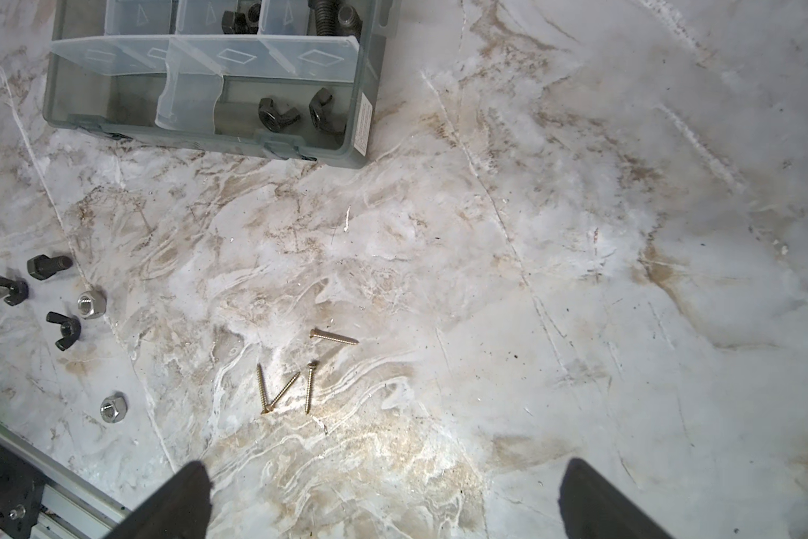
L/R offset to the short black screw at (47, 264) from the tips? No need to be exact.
34cm to the left, roughly.
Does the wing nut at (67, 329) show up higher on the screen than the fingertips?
Yes.
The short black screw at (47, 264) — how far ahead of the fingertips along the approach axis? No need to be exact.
The short black screw at (47, 264): 27cm.
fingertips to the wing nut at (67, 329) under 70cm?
yes
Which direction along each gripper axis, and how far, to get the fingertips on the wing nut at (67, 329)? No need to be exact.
Move the gripper 32cm to the left, 13cm down and 25cm forward.
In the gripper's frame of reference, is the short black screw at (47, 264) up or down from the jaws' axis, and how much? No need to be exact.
You'd move 7cm down.
